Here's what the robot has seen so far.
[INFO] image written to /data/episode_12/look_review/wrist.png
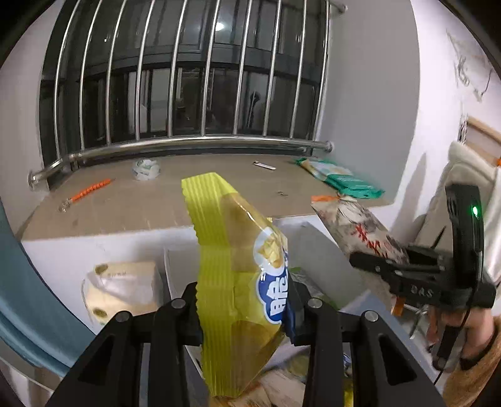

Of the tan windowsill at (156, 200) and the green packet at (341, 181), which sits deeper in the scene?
The green packet.
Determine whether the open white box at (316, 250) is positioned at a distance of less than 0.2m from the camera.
No.
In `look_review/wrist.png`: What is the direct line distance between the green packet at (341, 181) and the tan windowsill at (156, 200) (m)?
~0.553m.
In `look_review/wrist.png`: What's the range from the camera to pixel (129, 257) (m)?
~0.325m.
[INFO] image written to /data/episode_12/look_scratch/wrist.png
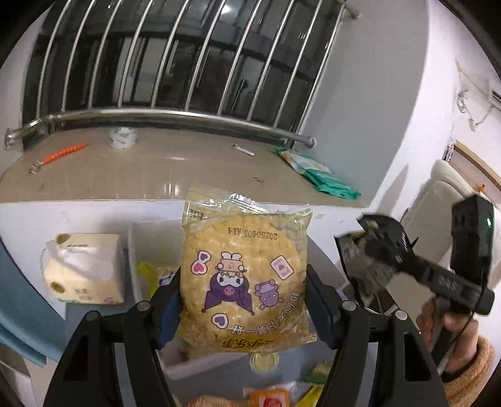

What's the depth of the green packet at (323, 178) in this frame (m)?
~0.592m.
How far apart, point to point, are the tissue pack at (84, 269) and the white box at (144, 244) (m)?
~0.106m.
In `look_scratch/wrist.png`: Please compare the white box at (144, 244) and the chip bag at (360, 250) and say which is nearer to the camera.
The chip bag.
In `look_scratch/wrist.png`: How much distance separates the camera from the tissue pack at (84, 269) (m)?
~0.181m.
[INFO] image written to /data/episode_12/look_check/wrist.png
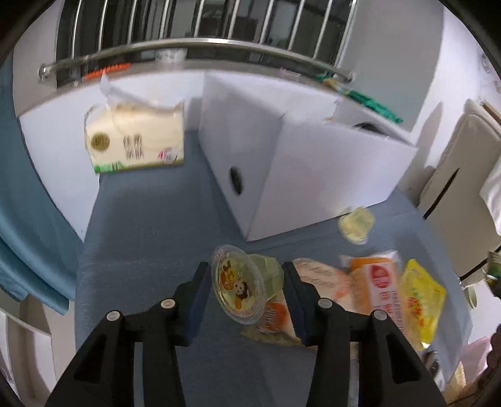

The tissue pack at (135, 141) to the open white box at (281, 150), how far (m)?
~0.182m.
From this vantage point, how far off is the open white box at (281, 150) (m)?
~0.111m.
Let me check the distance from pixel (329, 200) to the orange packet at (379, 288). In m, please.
~0.104m.
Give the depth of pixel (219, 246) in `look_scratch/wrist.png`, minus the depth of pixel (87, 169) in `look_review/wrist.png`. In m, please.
-0.489m.
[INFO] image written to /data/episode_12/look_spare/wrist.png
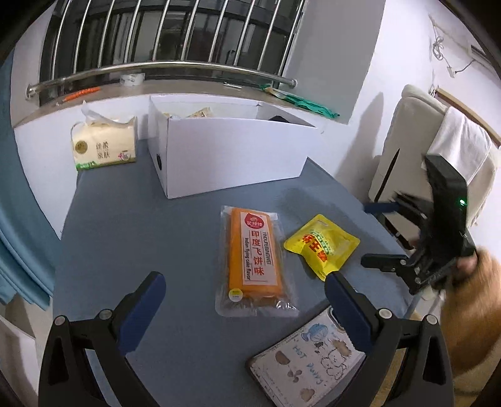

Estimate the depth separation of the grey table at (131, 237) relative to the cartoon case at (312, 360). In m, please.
~0.067m.
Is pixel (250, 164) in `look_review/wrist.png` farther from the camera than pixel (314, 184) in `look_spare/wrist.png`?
Yes.
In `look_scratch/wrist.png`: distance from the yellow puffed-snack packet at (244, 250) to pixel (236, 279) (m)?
~0.015m.
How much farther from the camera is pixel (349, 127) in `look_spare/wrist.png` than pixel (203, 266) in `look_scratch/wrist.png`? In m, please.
0.593m.
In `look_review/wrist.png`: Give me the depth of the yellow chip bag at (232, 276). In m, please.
~0.072m.
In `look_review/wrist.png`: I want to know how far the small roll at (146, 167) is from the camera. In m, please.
~0.501m.
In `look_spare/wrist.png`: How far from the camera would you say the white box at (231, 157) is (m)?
~0.269m.
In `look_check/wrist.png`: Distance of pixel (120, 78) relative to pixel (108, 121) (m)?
~0.129m.
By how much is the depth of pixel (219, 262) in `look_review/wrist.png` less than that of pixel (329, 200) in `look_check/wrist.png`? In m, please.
0.108m.
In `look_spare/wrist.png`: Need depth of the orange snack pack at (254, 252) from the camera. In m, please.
~0.211m.
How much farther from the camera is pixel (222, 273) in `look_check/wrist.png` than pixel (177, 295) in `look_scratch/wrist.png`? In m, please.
0.023m.
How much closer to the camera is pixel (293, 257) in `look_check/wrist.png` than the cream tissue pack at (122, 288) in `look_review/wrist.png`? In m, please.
0.058m.
